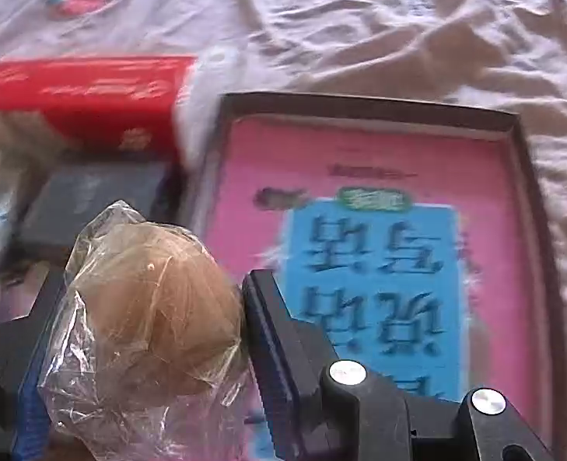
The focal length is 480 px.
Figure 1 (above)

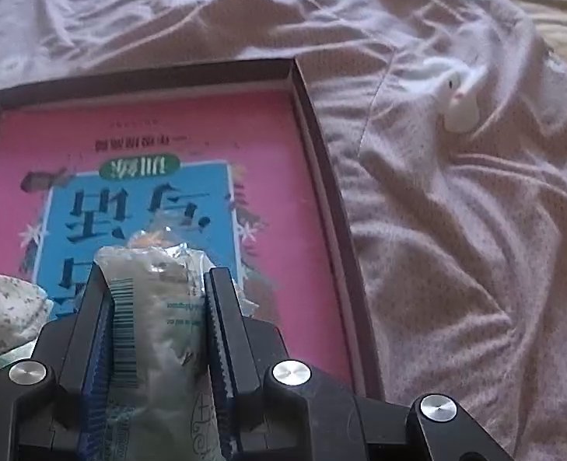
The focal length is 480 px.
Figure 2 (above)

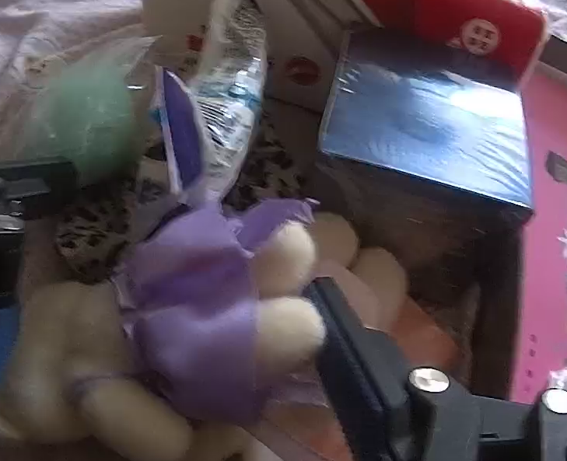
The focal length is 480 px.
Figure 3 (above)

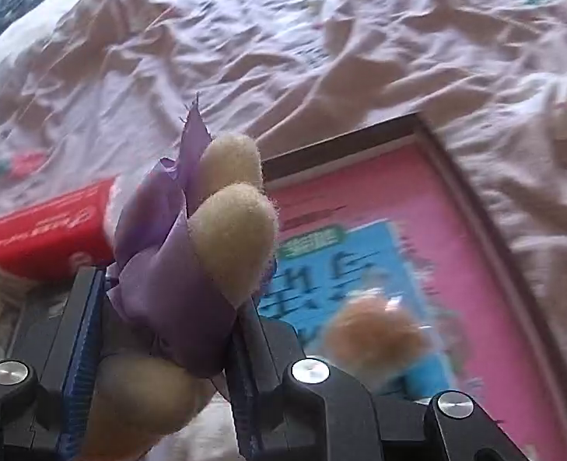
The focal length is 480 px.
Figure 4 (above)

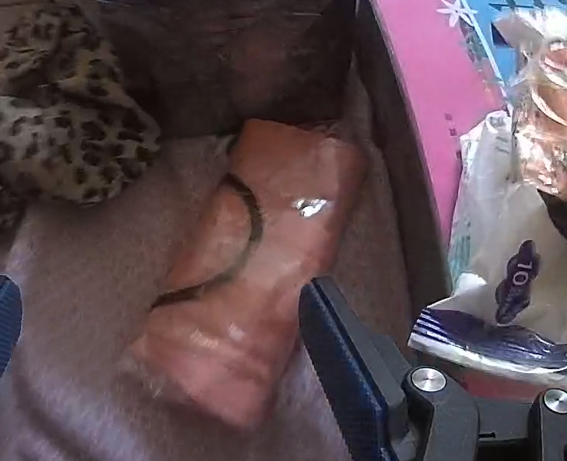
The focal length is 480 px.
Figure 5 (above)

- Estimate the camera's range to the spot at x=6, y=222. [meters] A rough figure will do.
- 0.14 m
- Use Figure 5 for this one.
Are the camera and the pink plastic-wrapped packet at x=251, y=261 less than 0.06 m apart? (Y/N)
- N
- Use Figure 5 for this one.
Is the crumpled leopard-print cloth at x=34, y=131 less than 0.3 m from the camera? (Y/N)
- Y
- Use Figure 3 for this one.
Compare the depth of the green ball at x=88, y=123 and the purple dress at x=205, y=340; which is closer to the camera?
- the purple dress
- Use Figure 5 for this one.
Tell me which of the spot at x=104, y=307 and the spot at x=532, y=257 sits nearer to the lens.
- the spot at x=532, y=257
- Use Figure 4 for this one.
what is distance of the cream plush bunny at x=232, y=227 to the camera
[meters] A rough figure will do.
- 0.09 m
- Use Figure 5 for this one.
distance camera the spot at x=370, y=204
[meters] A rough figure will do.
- 0.16 m
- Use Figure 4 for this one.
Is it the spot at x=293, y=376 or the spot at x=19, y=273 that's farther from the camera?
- the spot at x=19, y=273
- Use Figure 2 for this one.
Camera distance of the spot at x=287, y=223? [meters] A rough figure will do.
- 0.27 m
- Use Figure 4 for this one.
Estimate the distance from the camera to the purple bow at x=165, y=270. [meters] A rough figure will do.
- 0.09 m
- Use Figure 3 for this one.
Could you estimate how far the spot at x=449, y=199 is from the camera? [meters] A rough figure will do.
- 0.14 m
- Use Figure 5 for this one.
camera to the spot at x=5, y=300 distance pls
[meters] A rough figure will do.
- 0.09 m
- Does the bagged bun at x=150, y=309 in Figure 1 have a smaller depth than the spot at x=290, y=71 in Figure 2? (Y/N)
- Y
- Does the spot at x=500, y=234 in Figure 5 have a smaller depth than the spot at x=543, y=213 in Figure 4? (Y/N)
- Y
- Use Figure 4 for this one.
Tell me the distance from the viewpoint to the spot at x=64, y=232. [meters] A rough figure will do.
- 0.31 m
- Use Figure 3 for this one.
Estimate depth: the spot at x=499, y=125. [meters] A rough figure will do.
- 0.16 m
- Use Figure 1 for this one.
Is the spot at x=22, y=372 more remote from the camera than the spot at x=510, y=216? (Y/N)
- N
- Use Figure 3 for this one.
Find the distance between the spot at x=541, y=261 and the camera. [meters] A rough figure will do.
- 0.20 m
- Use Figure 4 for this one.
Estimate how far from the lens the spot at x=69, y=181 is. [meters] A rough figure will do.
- 0.49 m
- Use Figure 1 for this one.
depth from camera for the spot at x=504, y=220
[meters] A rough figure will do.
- 0.31 m
